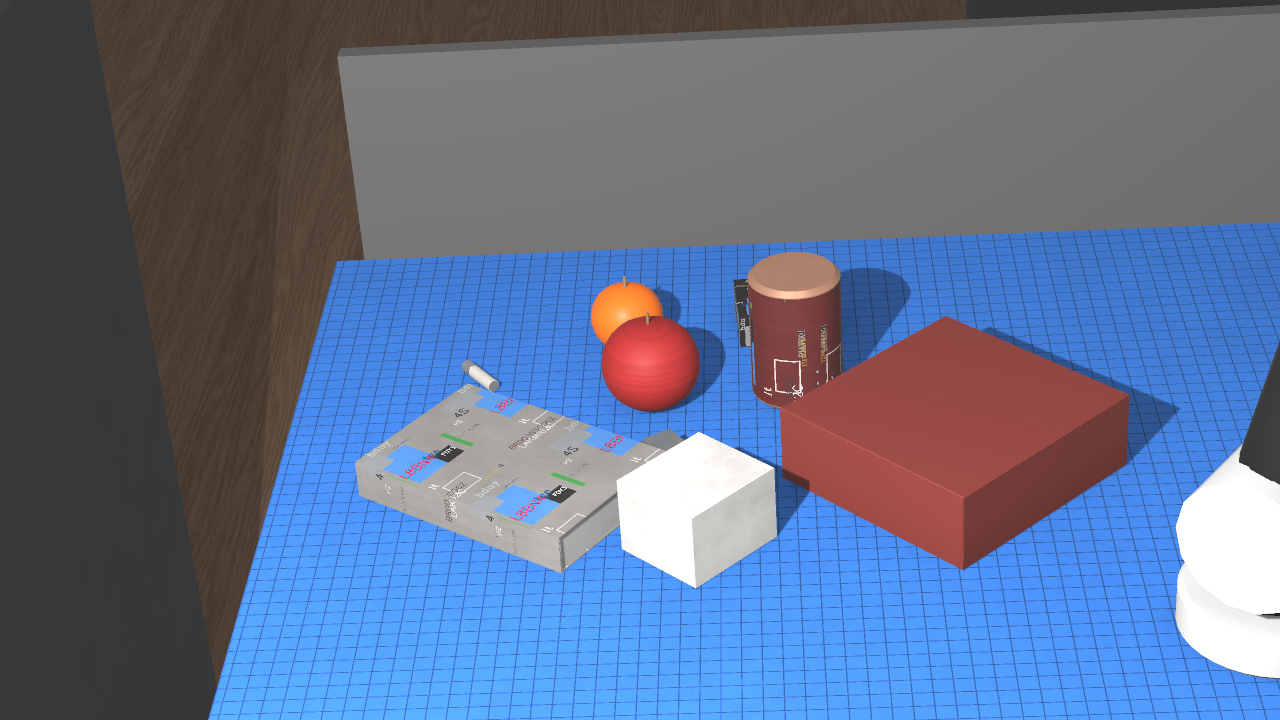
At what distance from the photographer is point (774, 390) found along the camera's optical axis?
2005 mm

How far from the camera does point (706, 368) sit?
2.080m

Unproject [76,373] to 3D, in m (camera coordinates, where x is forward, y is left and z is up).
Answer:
(2.090, 0.471, -0.011)

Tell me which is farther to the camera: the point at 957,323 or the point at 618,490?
the point at 957,323

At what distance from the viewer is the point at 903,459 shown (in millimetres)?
1825

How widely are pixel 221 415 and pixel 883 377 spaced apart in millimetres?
1633

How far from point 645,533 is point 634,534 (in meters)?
0.014

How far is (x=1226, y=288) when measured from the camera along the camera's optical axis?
2141 millimetres

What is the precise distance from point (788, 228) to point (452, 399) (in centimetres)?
58.0

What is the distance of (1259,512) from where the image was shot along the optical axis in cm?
162.8

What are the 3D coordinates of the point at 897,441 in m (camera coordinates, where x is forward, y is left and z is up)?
(1.846, -0.190, -0.060)

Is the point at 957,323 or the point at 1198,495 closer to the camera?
the point at 1198,495

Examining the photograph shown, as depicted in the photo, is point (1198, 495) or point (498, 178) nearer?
point (1198, 495)

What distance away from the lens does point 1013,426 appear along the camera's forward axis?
185.4 cm

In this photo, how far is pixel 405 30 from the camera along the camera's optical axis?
14.740 feet

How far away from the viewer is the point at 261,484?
126.75 inches

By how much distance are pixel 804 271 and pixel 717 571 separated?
0.286 metres

